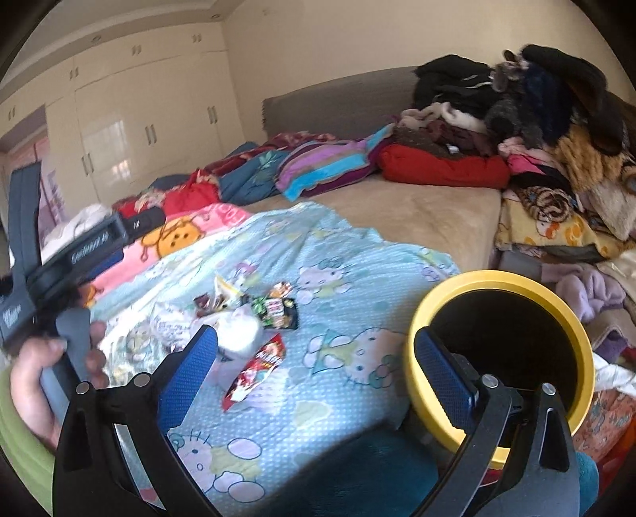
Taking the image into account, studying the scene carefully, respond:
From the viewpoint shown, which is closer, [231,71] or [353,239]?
[353,239]

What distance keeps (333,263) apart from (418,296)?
16.6 cm

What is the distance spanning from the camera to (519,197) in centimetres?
62.8

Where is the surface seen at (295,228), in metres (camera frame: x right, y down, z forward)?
(-0.050, -0.080, 0.599)

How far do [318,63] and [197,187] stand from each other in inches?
66.74

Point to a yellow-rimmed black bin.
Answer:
(496,282)

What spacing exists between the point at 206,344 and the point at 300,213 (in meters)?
0.64

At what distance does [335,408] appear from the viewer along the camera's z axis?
0.23 metres

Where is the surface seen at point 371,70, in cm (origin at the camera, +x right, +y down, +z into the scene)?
(42.2, -144.4, 139.4)

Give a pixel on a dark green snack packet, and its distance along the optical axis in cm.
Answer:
[274,312], 32.6 cm

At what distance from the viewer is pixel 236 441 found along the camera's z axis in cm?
19.6

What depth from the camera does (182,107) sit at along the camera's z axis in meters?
2.10

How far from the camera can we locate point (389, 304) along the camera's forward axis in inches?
13.23

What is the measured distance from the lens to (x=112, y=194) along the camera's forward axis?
73.39 inches

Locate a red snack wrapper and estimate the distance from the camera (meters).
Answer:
(258,367), 0.229 meters

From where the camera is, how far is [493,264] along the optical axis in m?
0.73

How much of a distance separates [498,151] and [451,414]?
38.55 inches

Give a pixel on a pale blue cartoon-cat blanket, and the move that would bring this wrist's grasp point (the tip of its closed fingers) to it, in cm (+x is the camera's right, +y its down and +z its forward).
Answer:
[350,286], offset (5.4, 0.4, 25.6)

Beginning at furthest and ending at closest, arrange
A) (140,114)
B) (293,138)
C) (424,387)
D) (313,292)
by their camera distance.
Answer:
(140,114), (293,138), (313,292), (424,387)

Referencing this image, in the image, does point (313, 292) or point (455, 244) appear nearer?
point (313, 292)

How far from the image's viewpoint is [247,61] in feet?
6.83
